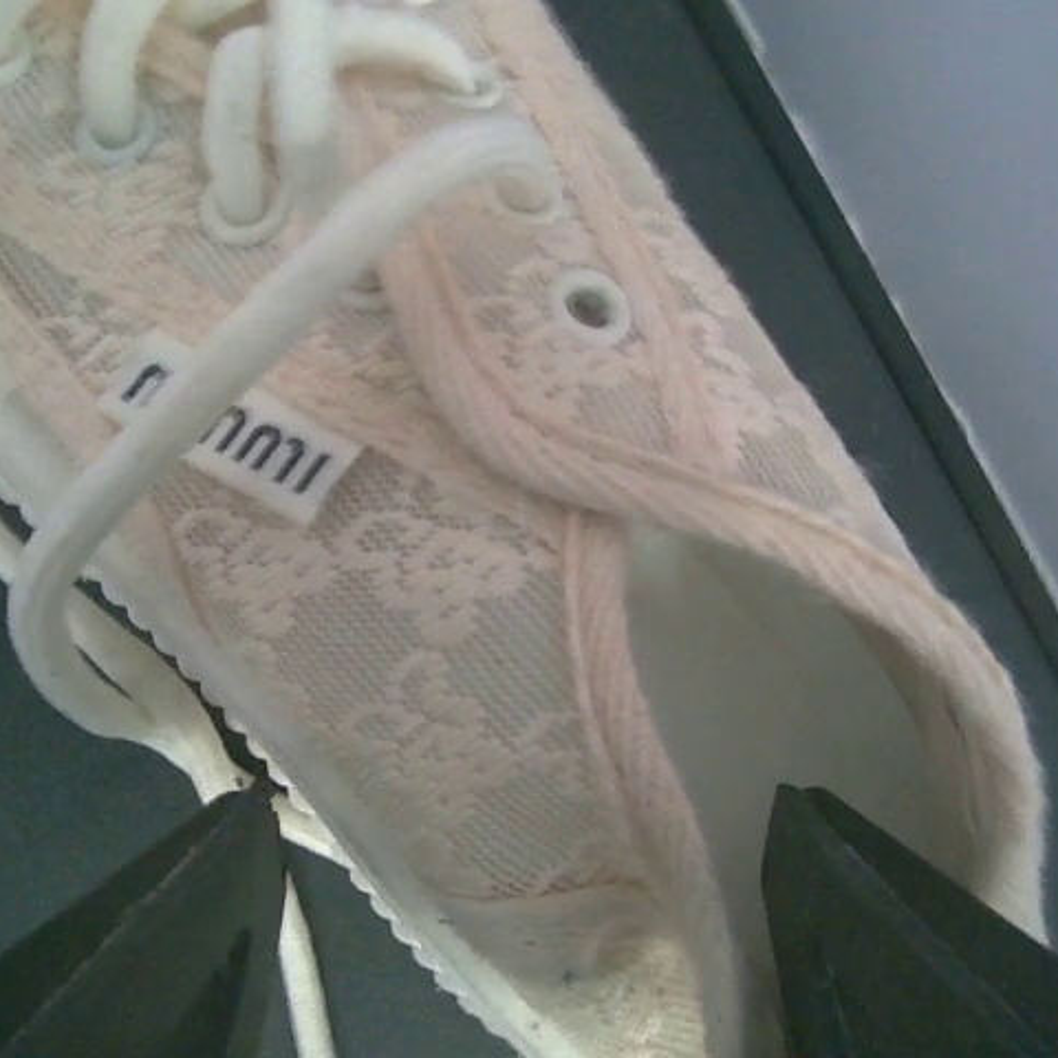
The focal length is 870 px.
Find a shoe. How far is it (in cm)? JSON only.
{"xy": [340, 347], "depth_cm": 8.2}
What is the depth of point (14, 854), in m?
0.13
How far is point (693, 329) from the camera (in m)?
0.09
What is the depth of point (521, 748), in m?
0.08
